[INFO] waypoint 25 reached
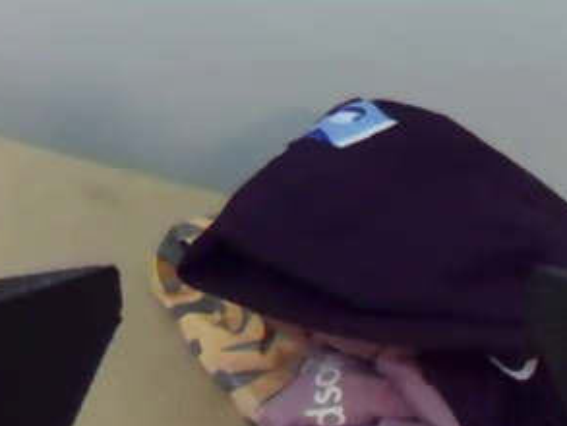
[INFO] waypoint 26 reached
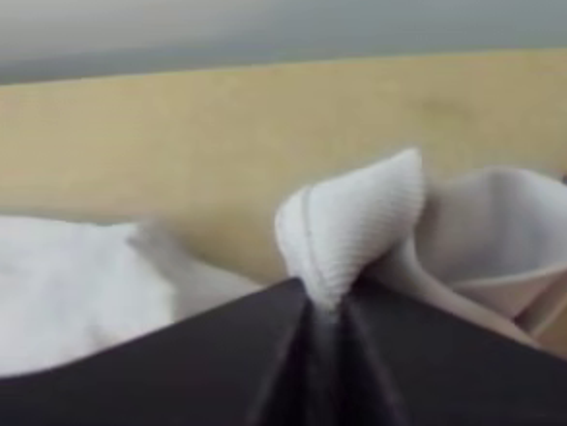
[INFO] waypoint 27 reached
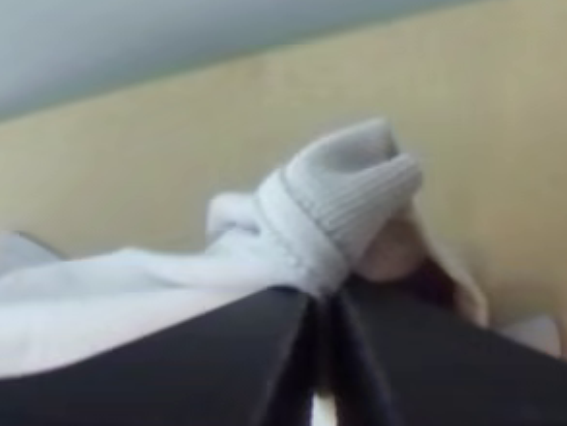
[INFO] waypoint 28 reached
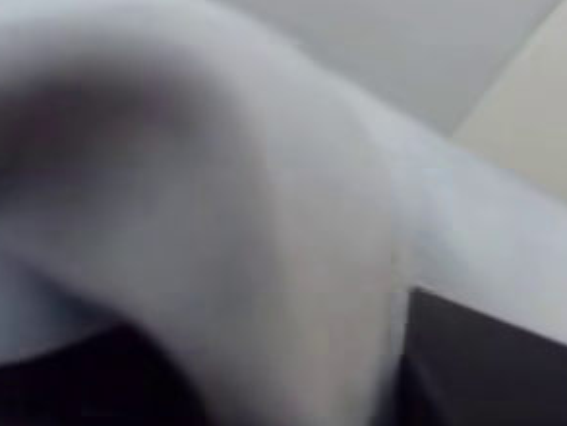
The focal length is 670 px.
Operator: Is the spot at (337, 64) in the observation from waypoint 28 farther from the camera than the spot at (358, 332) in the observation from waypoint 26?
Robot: Yes.
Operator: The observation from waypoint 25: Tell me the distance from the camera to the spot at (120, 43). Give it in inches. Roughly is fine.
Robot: Roughly 20 inches.
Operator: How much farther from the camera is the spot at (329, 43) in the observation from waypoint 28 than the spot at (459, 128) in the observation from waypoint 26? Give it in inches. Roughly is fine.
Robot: 4 inches.
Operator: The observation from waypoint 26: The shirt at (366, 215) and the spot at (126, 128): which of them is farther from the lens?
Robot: The spot at (126, 128).
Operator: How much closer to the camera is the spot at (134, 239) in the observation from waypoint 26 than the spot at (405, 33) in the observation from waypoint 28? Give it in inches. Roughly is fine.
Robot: 6 inches.
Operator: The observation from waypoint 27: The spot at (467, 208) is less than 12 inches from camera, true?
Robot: No.
